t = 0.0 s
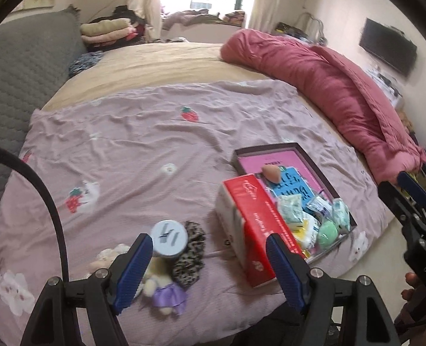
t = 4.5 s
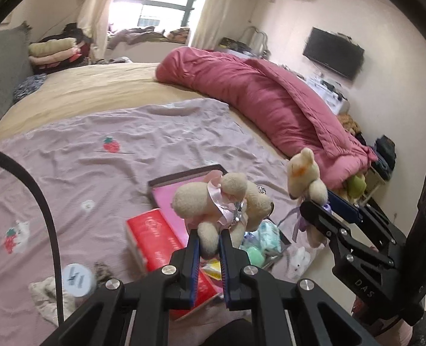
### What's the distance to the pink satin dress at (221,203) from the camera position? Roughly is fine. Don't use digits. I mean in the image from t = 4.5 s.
Twelve centimetres

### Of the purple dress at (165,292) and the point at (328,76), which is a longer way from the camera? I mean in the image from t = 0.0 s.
The point at (328,76)

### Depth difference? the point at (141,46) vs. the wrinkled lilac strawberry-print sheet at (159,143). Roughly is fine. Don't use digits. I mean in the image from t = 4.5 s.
One hundred sixty-two centimetres

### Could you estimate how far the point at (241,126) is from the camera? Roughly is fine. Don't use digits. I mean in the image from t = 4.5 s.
Eighty-six centimetres

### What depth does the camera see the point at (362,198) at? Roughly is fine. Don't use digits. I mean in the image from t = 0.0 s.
Forty-three centimetres

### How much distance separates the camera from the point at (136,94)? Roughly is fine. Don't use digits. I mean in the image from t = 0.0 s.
Sixty-one centimetres

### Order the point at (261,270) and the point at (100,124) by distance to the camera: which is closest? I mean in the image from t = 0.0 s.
The point at (261,270)

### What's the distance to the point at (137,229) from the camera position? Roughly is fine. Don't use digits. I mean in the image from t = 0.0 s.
Thirty-one centimetres

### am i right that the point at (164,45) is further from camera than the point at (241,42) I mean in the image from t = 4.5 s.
No

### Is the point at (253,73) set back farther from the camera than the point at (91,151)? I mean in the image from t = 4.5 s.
Yes

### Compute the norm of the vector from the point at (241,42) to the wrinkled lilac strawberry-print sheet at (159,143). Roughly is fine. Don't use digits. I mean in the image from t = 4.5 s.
Three hundred fifty-one centimetres

